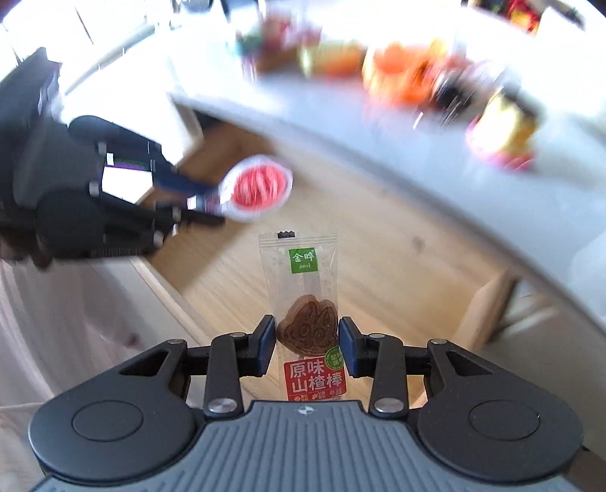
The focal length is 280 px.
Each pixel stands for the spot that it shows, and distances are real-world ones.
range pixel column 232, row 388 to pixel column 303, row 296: 6.6 cm.
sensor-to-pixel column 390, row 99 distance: 19.1 cm.
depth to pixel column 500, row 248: 13.0 cm.
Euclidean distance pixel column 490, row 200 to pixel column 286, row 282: 13.0 cm.
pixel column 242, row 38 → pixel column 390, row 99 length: 13.8 cm.
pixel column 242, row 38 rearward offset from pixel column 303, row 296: 5.4 cm.
